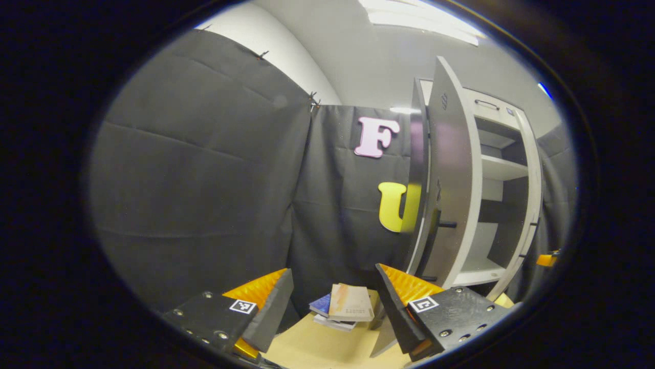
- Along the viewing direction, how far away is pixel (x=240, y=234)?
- 67.0 cm
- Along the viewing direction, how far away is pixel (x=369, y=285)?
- 81.3 cm
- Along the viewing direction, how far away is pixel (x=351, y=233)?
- 90.8 cm
